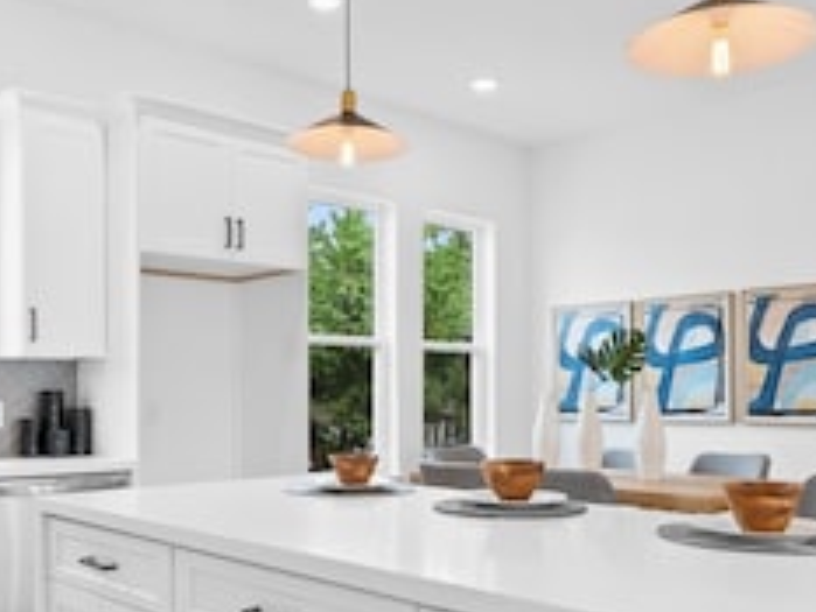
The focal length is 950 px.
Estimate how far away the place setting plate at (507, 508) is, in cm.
213.2
